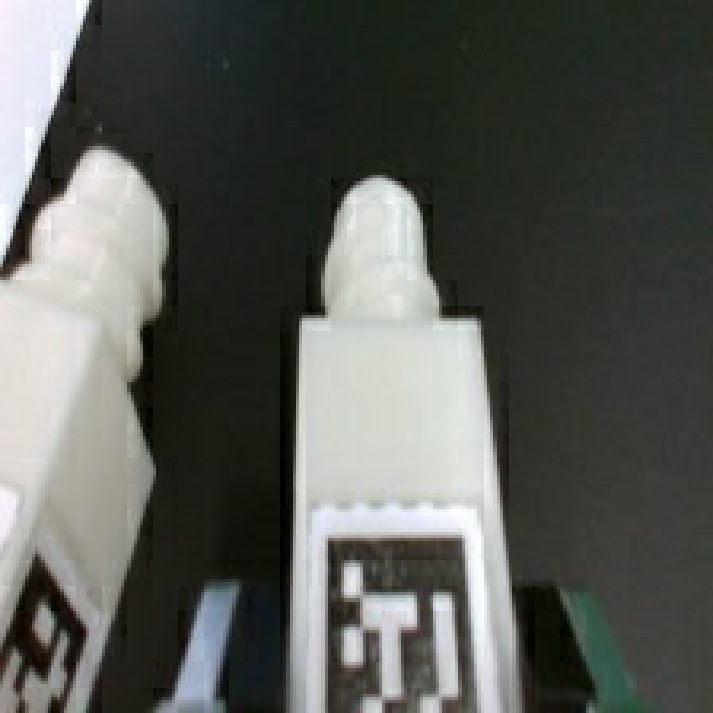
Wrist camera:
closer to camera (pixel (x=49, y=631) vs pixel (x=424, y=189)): pixel (x=49, y=631)
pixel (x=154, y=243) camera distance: 93 millimetres
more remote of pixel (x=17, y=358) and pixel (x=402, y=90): pixel (x=402, y=90)
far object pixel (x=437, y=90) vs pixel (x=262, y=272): pixel (x=437, y=90)
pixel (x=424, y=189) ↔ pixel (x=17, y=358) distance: 95 millimetres
